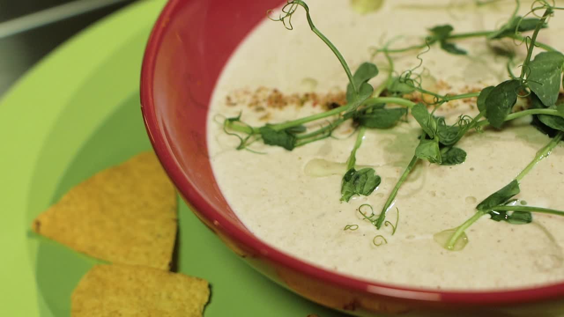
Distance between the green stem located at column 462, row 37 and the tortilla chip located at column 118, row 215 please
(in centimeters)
13.8
